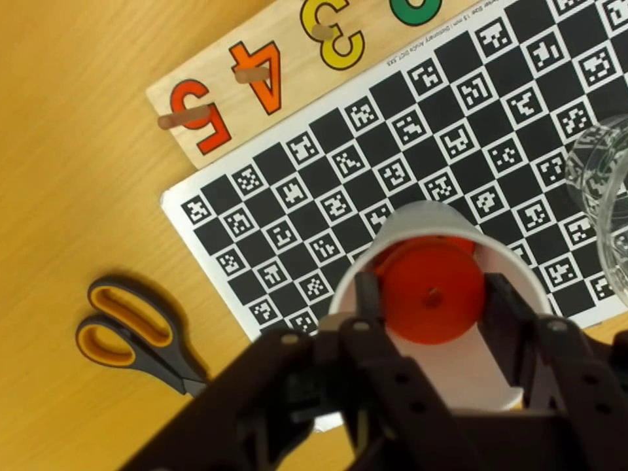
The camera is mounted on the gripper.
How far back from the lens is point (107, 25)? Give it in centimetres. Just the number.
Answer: 28.3
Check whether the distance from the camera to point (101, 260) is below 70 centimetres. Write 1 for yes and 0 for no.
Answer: 1
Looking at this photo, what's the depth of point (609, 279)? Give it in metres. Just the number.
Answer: 0.171
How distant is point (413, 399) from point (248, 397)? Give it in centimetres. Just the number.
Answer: 3.3
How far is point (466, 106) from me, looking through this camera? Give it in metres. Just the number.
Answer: 0.262
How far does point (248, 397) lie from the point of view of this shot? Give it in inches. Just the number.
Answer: 3.9
